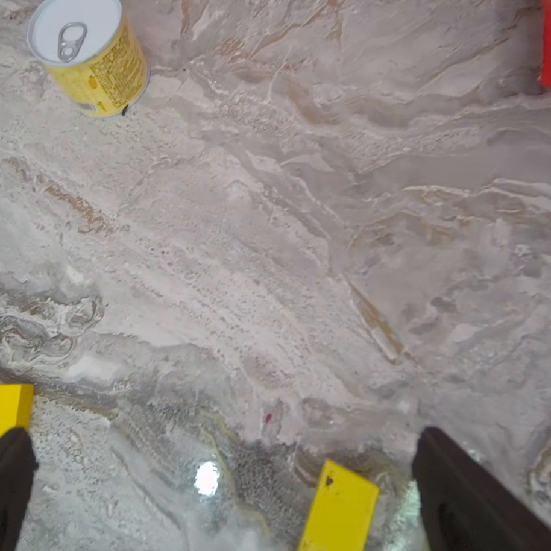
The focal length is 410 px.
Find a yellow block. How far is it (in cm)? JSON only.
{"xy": [335, 530], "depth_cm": 20.7}
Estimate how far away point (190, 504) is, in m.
0.235
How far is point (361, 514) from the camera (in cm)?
20.8
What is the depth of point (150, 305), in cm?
28.1
